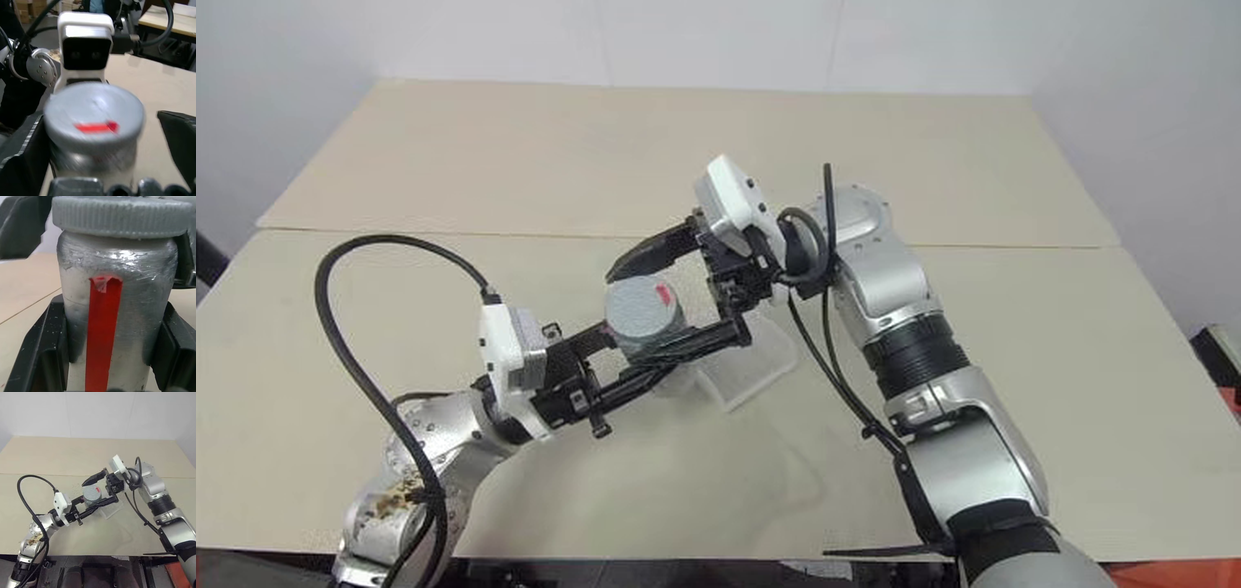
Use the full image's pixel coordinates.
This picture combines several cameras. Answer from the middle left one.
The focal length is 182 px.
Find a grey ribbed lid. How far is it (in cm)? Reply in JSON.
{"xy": [119, 215], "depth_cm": 5.1}
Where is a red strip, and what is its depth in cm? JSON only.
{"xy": [103, 327], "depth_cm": 6.1}
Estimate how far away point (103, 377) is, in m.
0.071
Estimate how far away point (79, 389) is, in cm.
8.2
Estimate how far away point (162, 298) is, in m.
0.062
